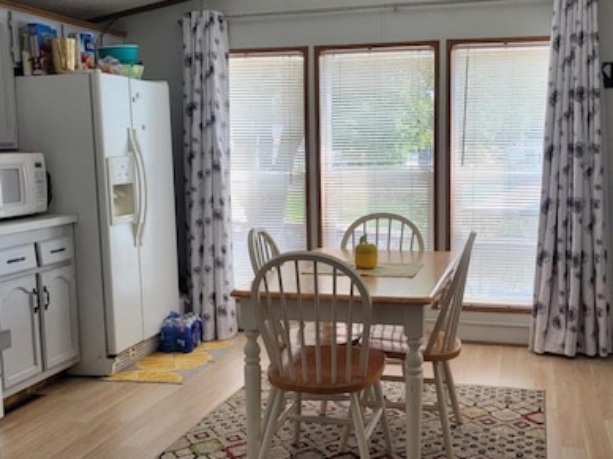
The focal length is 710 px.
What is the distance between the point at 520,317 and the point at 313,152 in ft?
5.82

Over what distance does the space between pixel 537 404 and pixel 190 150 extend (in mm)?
2801

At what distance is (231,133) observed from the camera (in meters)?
5.08

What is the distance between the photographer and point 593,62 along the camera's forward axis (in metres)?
4.17

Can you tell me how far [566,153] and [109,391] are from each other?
3.00 metres

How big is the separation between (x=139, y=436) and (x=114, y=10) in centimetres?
308

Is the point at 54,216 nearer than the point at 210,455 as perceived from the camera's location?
No

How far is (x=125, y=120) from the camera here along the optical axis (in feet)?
14.0

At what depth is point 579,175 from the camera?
4239mm

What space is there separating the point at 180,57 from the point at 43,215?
161 centimetres

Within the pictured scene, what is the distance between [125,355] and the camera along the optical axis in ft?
14.2

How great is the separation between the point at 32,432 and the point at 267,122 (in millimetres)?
2542

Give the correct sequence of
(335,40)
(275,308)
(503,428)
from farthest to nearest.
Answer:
(335,40), (503,428), (275,308)

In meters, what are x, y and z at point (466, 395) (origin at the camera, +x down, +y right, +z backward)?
(0.88, 0.86, -3.74)

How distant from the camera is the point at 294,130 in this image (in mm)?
4932

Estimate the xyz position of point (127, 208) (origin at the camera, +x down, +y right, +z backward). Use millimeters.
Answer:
(-124, -1076, -4352)

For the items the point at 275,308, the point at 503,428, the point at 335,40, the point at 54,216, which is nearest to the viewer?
the point at 275,308

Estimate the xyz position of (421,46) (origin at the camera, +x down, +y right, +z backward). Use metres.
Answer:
(-1.19, 0.75, -4.59)

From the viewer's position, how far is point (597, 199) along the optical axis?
166 inches

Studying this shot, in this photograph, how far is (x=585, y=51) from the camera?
417cm

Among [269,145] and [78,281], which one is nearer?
[78,281]

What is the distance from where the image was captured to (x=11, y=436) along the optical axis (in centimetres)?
338
